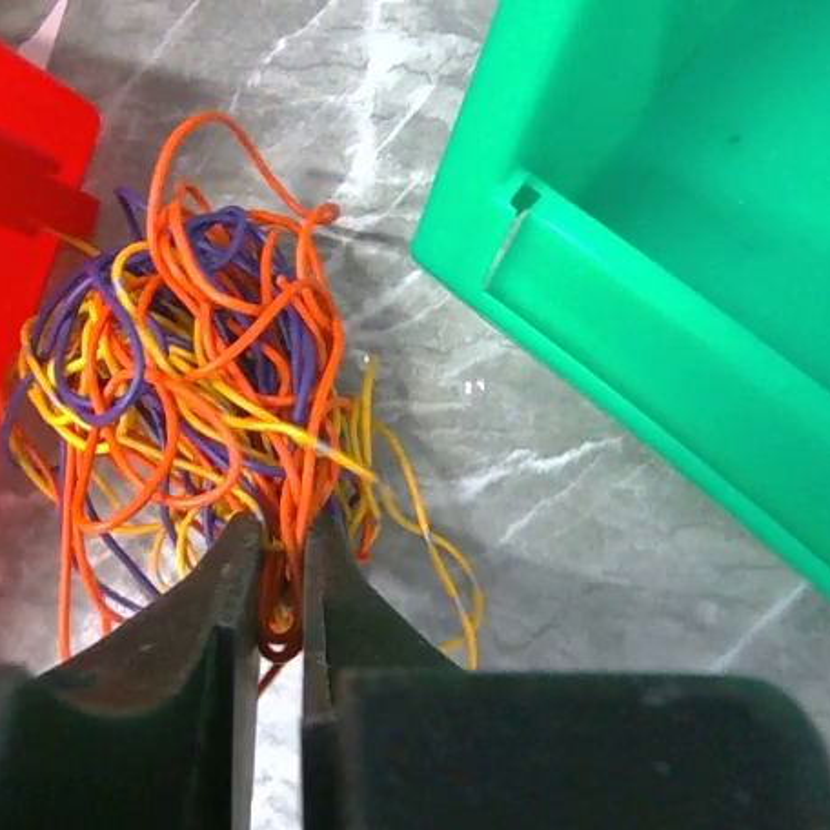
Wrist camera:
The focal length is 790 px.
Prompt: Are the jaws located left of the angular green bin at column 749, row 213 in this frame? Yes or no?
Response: Yes.

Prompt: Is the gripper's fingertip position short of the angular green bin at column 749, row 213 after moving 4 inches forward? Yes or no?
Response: No.

